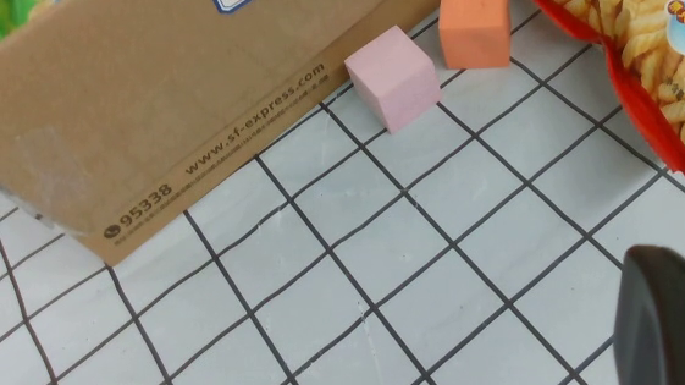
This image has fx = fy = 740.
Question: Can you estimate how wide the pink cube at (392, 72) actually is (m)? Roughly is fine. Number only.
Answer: 0.04

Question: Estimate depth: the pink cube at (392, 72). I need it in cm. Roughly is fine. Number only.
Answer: 39

